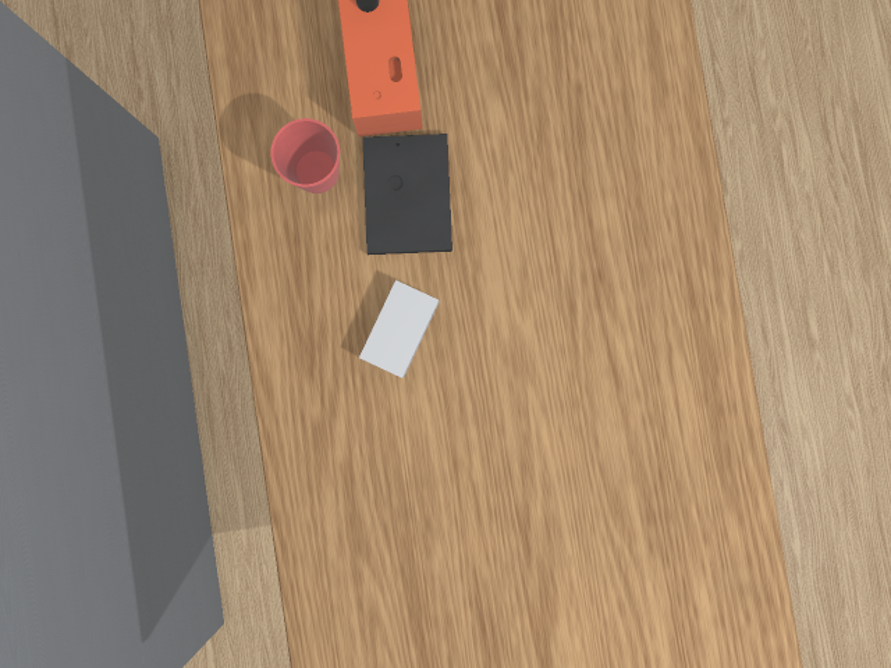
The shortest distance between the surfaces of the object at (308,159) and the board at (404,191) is 2.8 cm.
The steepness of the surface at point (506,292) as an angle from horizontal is 0°.
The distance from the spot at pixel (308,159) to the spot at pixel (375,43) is 15.8 cm.
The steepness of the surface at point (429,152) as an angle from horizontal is 0°.
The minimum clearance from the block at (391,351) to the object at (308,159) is 13.2 cm.
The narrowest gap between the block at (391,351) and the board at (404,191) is 3.5 cm.
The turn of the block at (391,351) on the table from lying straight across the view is 65°.
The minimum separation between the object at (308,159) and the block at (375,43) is 2.8 cm.
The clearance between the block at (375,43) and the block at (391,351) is 17.8 cm.
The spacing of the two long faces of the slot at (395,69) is 1.4 cm.
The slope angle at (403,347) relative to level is 0°.
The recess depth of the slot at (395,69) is 1.2 cm.
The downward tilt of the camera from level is 87°.
